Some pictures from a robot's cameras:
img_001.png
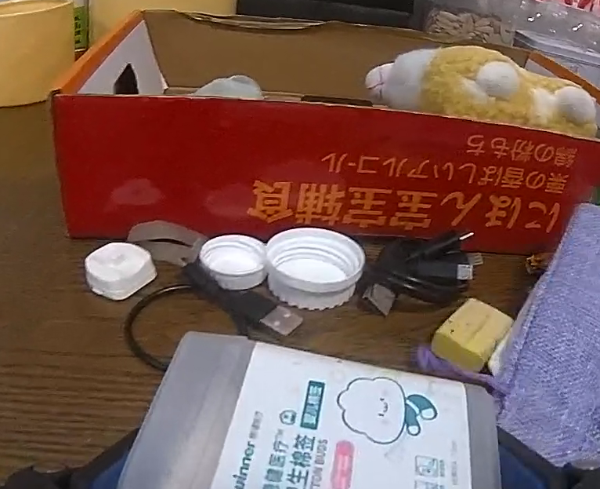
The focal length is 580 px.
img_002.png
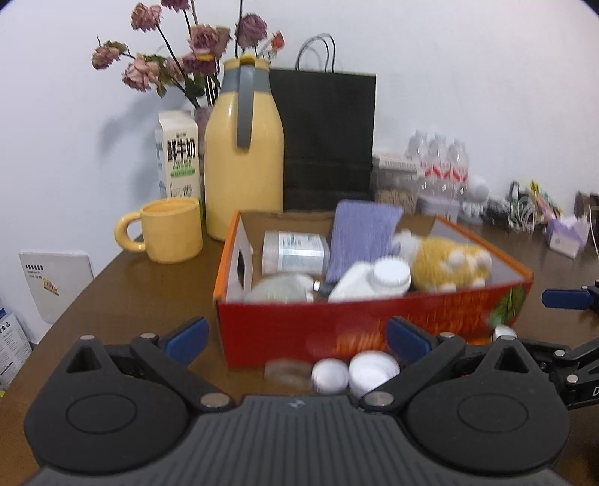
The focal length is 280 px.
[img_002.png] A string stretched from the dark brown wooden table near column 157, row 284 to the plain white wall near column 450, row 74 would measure 84 centimeters.
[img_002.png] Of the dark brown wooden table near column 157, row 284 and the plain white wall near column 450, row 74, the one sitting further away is the plain white wall.
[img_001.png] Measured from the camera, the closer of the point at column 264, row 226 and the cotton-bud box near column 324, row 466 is the cotton-bud box near column 324, row 466.
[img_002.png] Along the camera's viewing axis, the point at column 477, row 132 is 64 centimeters out.
